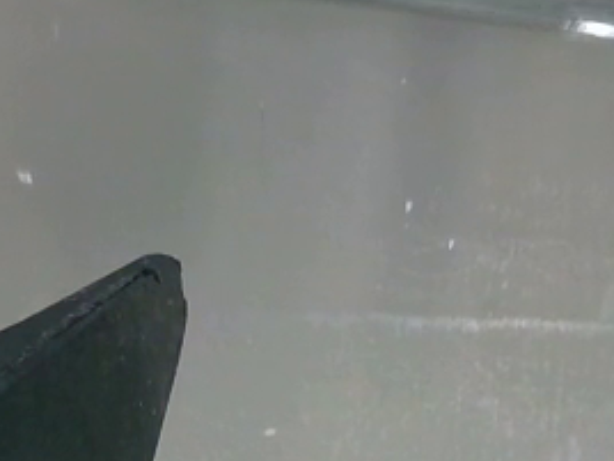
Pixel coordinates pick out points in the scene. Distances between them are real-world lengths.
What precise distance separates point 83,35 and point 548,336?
199 millimetres

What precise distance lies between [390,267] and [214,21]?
107 millimetres

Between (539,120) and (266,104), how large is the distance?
0.335 ft

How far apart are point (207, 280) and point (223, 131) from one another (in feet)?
0.170

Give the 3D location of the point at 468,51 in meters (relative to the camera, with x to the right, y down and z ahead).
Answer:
(0.060, -0.066, 0.325)

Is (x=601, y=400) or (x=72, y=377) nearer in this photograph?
(x=72, y=377)

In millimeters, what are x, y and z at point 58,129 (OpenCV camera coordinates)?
(-82, -34, 310)

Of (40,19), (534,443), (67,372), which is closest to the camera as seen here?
(67,372)

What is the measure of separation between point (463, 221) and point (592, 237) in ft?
0.171

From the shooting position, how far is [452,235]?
12.92 inches

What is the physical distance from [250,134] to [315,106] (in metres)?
0.025

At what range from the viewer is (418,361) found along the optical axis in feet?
1.081

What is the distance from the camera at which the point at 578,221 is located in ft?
1.094

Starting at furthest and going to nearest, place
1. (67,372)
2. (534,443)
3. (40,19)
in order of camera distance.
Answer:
(534,443)
(40,19)
(67,372)

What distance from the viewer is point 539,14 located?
327 millimetres

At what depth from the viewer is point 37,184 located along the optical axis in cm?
31.1

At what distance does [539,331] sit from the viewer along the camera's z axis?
334 mm

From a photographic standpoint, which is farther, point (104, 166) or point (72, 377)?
point (104, 166)

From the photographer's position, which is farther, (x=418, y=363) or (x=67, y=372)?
(x=418, y=363)

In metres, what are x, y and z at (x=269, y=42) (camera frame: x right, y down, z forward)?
(-0.013, -0.066, 0.316)

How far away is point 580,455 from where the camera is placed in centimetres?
33.9

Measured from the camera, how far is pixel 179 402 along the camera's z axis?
0.320m

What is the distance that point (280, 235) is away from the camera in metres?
0.321
